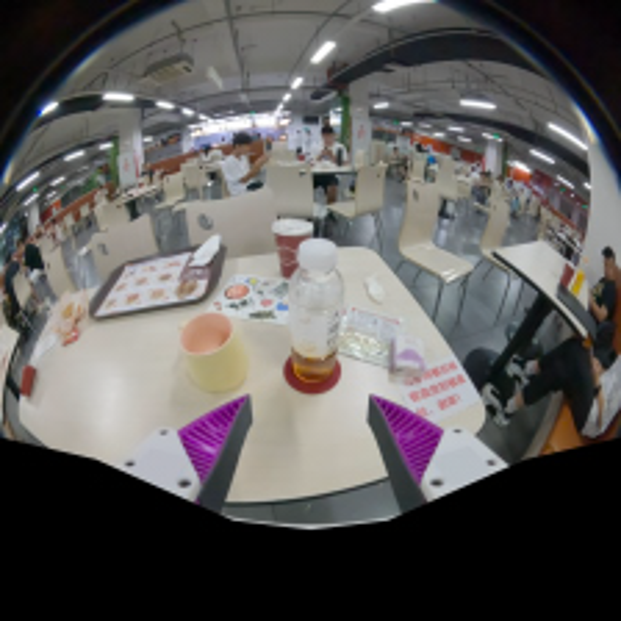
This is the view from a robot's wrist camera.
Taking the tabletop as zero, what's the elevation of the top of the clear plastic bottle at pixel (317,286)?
~212mm
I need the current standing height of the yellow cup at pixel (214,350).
~91mm
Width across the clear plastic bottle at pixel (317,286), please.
~57mm
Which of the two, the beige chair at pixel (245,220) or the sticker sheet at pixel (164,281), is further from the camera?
The beige chair
